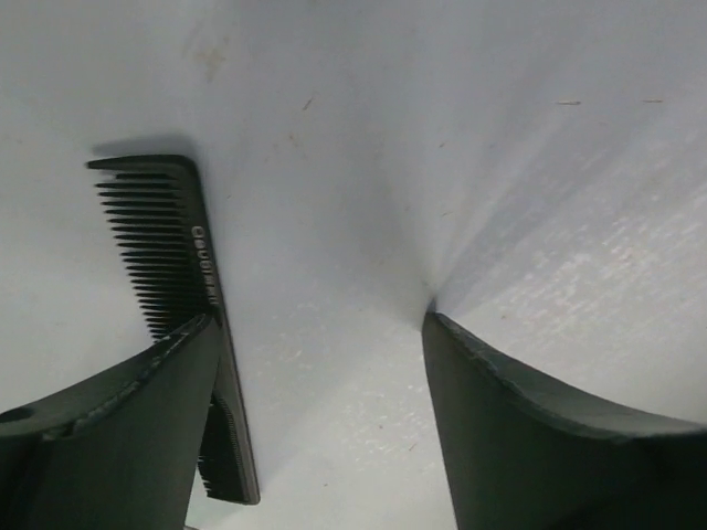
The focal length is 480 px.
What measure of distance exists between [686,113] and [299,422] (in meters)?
0.159

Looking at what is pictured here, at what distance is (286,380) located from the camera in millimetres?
174

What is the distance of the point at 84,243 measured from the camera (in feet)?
0.445

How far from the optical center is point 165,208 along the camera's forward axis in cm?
12.7

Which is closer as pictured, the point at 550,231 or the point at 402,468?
the point at 550,231

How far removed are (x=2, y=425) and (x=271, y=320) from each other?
95 mm

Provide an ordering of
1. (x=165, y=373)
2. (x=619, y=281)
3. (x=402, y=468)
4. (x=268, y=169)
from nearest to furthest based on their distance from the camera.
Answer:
1. (x=165, y=373)
2. (x=268, y=169)
3. (x=619, y=281)
4. (x=402, y=468)

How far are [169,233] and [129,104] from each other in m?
0.037

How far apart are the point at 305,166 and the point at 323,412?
10.6 cm

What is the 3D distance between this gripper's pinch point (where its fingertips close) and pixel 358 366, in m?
0.029

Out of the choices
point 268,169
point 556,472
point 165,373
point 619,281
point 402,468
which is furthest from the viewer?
point 402,468

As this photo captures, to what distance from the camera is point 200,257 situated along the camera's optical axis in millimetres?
137

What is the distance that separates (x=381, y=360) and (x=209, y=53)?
4.33 inches

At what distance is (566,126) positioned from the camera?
114 millimetres

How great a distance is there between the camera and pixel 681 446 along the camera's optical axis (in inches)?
1.80

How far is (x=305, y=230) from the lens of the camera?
13.2 centimetres

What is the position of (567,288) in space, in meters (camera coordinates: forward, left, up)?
(0.145, -0.063, -0.007)

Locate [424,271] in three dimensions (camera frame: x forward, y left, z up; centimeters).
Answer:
(14.1, -2.1, -0.2)

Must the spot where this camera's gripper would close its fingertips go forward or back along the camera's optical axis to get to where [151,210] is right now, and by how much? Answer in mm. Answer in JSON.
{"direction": "back", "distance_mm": 20}

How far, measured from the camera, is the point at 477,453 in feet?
0.321

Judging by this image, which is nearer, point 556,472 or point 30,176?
point 556,472

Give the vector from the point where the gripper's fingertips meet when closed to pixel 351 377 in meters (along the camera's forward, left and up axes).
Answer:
(0.023, -0.010, -0.021)

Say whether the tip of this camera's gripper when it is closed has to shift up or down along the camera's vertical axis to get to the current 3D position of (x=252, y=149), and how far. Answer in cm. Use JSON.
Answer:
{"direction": "up", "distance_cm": 4.8}

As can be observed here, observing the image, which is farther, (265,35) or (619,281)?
(619,281)

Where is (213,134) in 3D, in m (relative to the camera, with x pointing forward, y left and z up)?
(0.115, 0.034, 0.032)

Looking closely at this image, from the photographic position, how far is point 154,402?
0.298 ft

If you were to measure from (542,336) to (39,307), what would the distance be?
167 millimetres
